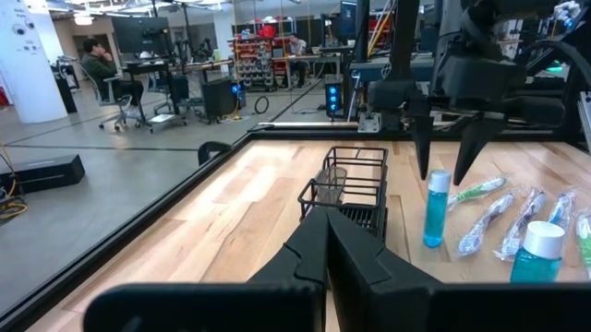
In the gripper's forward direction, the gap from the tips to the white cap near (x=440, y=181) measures 9.3in.
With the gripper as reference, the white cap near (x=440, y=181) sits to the right.
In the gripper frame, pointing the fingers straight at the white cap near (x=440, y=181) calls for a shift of 6.3in to the right and 3.2in down.
